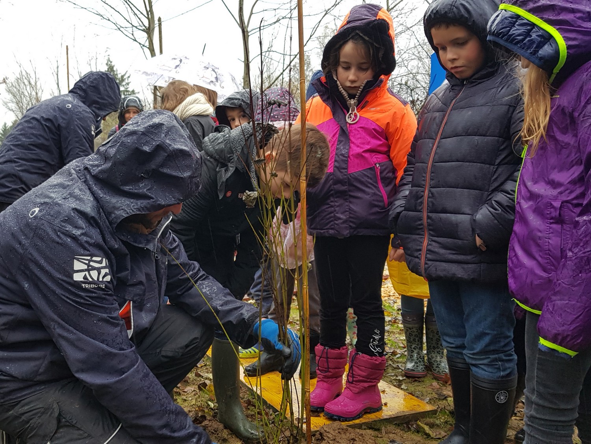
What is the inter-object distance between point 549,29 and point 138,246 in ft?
5.20

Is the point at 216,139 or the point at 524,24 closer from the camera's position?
the point at 524,24

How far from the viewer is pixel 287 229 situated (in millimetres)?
2826

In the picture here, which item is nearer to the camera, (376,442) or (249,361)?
(376,442)

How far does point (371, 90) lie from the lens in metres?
2.80

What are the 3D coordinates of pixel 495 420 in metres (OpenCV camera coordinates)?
(0.82, 0.81, 2.15)

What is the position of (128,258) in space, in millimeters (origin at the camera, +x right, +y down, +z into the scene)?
(-627, 135, 1974)

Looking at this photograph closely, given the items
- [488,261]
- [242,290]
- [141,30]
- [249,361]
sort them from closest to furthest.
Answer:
[488,261] < [242,290] < [249,361] < [141,30]

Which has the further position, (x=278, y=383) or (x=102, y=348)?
(x=278, y=383)

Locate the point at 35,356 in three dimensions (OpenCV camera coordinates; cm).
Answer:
(-90, 47, 183)

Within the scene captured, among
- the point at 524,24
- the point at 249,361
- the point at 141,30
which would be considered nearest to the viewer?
the point at 524,24

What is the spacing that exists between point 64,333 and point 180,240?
3.57 feet

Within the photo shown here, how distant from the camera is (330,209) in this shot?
2.75 metres

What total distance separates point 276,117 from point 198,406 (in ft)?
5.54

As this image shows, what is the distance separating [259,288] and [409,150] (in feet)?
8.79

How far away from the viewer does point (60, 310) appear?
1749 mm

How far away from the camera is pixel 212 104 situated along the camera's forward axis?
4285mm

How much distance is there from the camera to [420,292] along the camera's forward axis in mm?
3369

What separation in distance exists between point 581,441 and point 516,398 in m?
0.75

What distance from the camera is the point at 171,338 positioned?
2268 mm

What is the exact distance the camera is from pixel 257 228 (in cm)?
292

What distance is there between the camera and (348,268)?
9.41 ft

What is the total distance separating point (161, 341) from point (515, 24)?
1.82m
